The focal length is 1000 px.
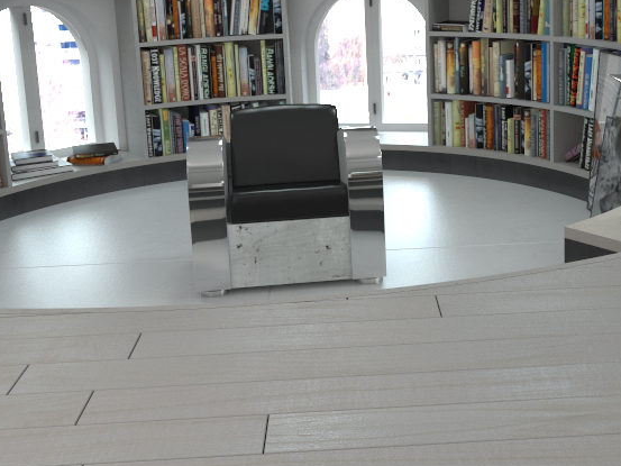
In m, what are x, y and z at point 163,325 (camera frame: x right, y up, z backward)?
(-0.30, -0.19, -2.12)

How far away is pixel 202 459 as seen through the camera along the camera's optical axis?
157cm

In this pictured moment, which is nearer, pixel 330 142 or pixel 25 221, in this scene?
pixel 330 142

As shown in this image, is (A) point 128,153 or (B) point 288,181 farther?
(A) point 128,153

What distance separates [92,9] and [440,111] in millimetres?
2293

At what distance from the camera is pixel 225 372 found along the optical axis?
1.88 meters

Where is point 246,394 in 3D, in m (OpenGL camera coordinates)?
(-0.11, -0.28, -1.78)

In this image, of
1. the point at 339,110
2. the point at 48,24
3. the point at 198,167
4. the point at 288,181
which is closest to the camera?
the point at 198,167

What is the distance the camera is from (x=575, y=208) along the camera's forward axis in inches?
210

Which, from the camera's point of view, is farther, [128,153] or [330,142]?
[128,153]

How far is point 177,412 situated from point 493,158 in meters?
4.55

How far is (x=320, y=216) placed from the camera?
4.26m

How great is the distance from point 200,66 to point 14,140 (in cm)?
1921

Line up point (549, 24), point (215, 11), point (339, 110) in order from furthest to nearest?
point (339, 110), point (215, 11), point (549, 24)

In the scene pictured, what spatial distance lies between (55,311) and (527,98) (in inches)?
160

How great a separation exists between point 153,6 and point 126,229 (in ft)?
5.14

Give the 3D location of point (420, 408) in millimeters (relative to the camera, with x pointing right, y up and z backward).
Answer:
(185, -291, -1686)

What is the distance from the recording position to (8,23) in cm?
2380

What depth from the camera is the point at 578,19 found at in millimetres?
5309

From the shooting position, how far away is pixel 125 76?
6.41 m

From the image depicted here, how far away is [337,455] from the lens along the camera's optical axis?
1.56 m

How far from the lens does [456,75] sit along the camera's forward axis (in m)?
6.08

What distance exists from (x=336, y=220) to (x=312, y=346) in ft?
7.59
